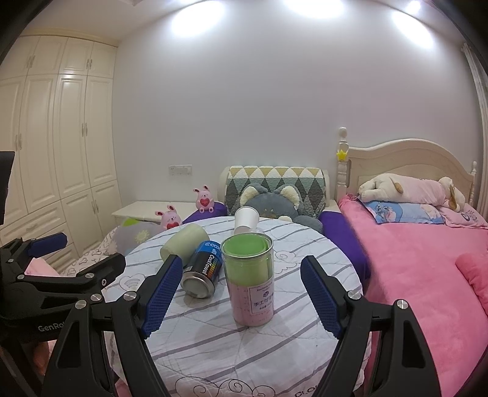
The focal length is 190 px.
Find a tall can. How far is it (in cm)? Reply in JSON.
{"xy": [249, 267], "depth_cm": 21.1}
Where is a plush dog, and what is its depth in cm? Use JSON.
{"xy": [393, 188], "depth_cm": 88.2}
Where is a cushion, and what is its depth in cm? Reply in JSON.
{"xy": [309, 180], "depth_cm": 114.4}
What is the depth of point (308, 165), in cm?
125.5
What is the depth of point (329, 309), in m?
0.07
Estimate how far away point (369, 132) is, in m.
1.03
